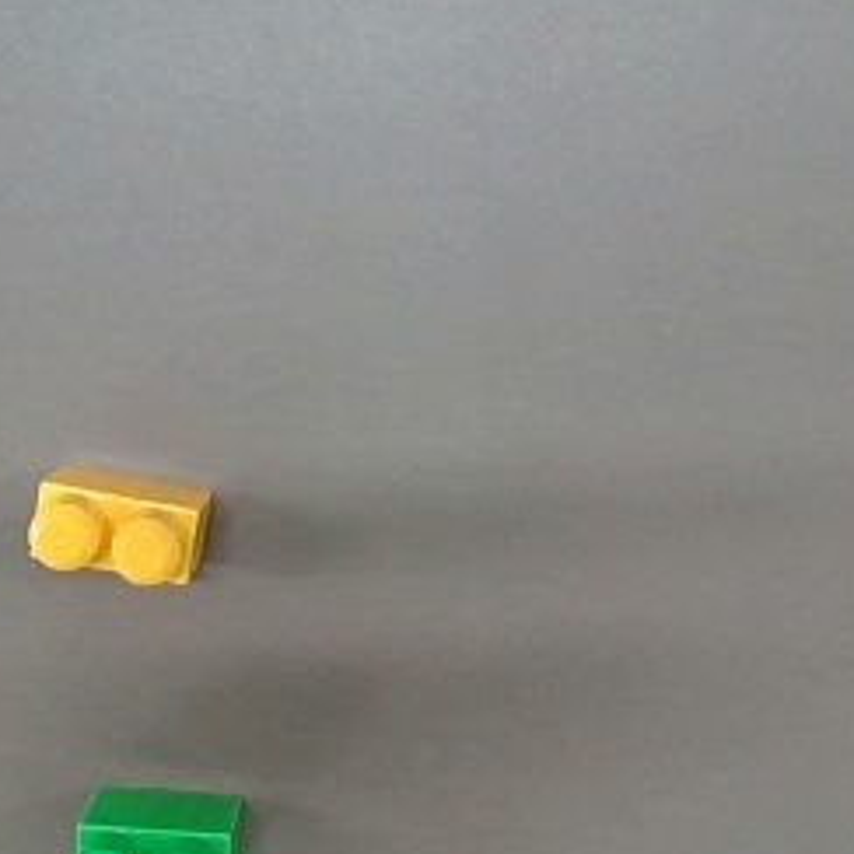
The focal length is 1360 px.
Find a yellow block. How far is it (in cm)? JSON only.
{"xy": [99, 523], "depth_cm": 51.9}
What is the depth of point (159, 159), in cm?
54.2
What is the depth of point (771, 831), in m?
0.589
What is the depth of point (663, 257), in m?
0.548
